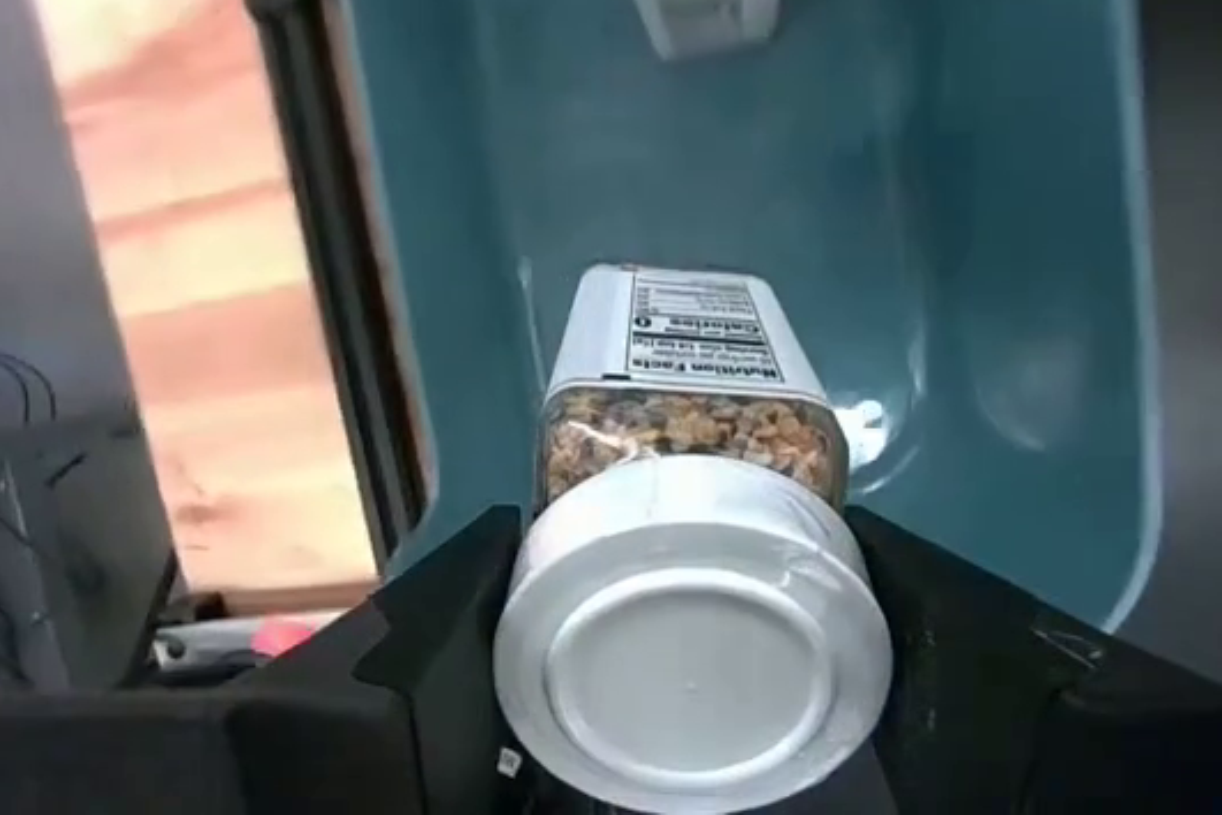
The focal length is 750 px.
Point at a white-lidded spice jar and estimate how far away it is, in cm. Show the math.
Position in the image: (693, 643)
Edges: (525, 538), (852, 538)
Size in pixels = 852 − 525 = 327 px
Actual size ≈ 3.7 cm
Depth = focal length × actual size / size in pixels = 750 × 3.7 / 327 = 8.5 cm
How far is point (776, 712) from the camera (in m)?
0.083
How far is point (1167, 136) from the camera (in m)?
0.255
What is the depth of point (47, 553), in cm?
109.5
